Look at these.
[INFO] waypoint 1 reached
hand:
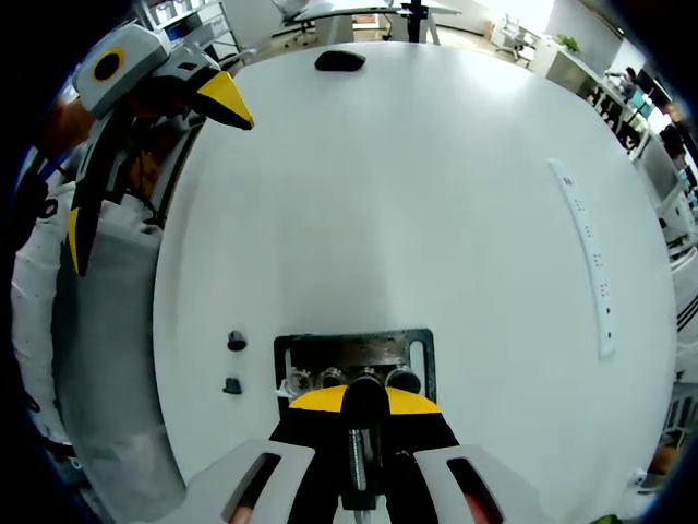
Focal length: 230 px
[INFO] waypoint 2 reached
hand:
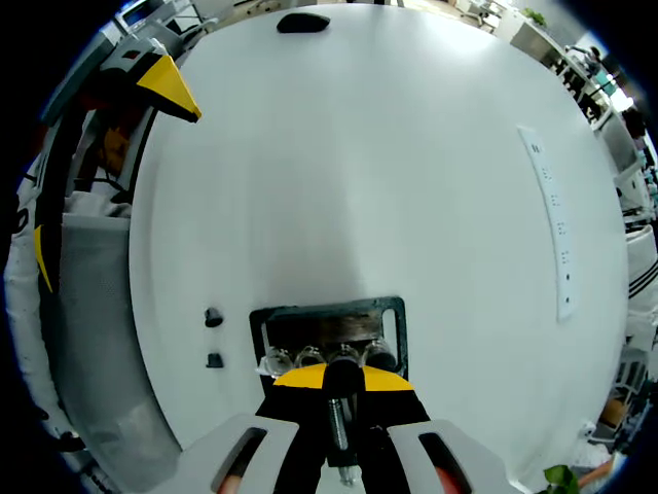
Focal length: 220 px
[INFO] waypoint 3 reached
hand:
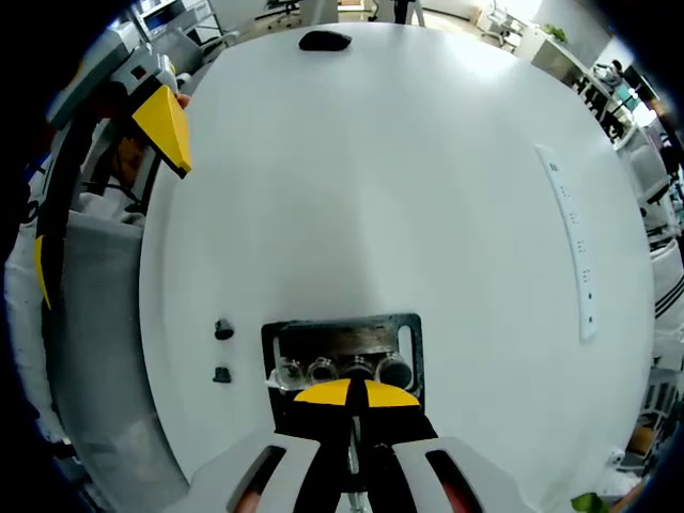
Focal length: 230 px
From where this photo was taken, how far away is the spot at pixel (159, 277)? 0.194 m
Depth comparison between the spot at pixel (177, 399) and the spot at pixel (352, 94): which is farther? the spot at pixel (352, 94)
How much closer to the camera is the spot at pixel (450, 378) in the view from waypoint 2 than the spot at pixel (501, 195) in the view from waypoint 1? 0.038 m
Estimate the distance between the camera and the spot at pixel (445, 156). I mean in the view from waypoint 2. 0.194 m
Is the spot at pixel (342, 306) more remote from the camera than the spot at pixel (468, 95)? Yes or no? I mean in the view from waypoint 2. no
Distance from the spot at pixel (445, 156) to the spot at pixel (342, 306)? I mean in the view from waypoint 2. 0.186 m
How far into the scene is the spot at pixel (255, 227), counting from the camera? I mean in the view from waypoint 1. 0.221 m
